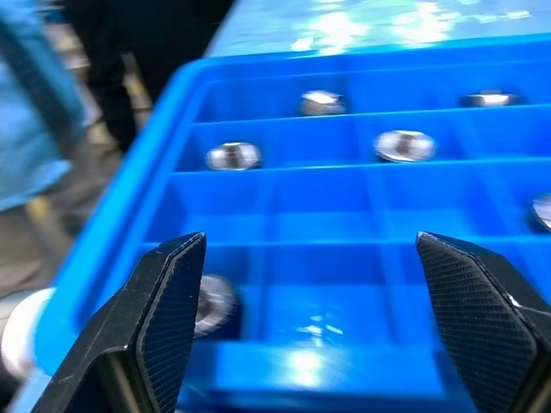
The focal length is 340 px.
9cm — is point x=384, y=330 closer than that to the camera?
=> No.
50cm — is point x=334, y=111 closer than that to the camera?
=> Yes.
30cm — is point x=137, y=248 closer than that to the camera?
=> Yes.
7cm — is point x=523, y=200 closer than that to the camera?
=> No.
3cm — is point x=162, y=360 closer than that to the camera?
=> No.
